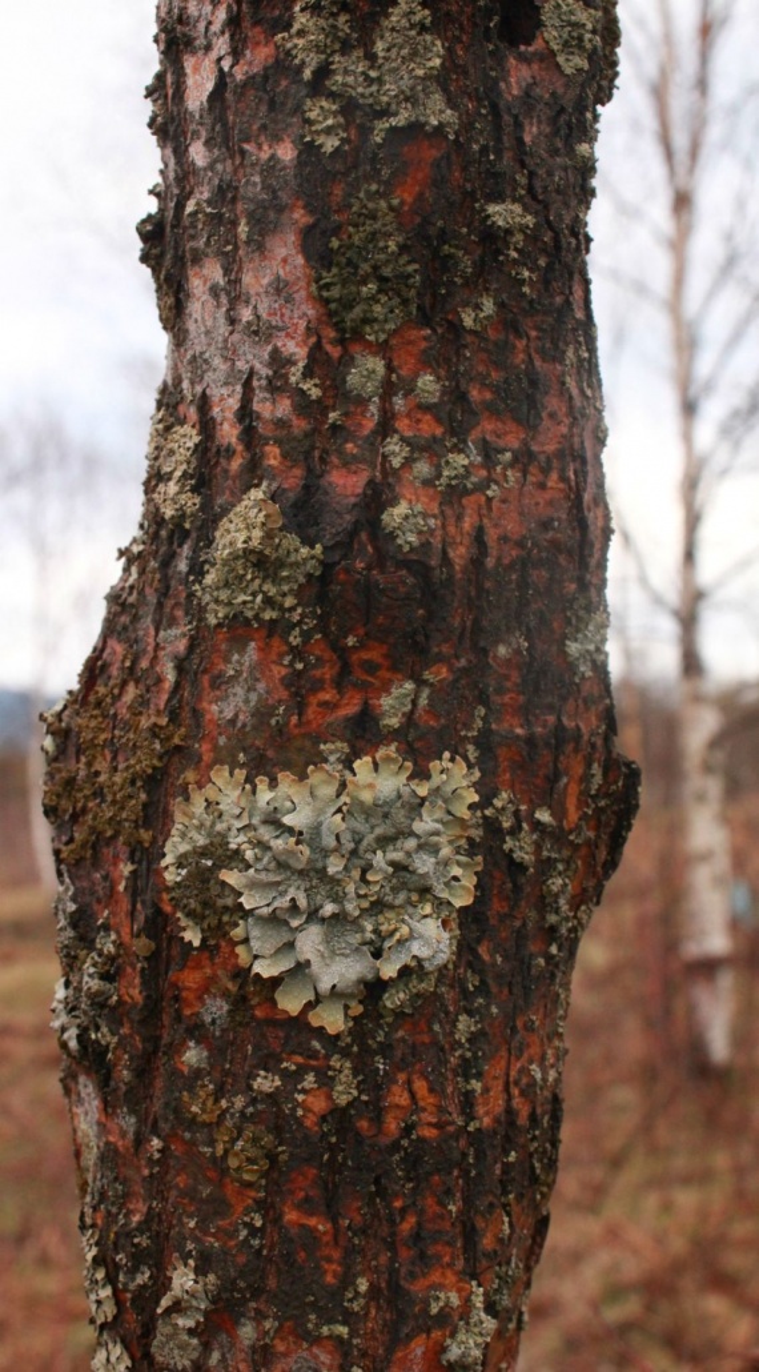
Question: What depth does the camera see the bare branch at 642,568 at?
Answer: 363 centimetres

Question: What is the direct line distance between the bare branch at 642,568 and the tree trunk at 707,879?
Answer: 93 centimetres

